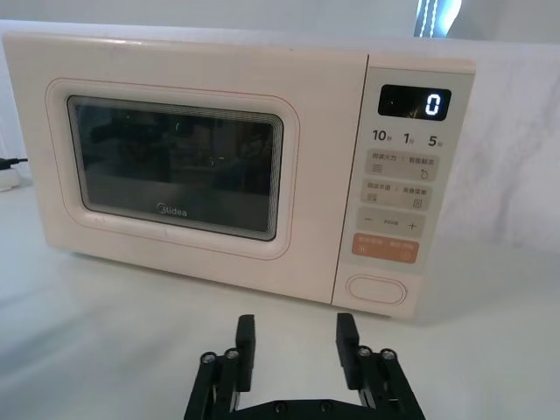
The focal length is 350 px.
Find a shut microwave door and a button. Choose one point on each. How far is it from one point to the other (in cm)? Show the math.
Shut microwave door: at (176, 167), depth ~ 35.1 cm
Button: at (375, 290), depth ~ 33.7 cm
Offset across the image ~ 23.4 cm
Depth offset = 35.1 - 33.7 = 1.4 cm
Straight-line distance = sqrt(offset across the image**2 + depth offset**2) = sqrt(23.4**2 + 1.4**2) = 23.4 cm
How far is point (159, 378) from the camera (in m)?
0.278
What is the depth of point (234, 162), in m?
0.333
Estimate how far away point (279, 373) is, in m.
0.291
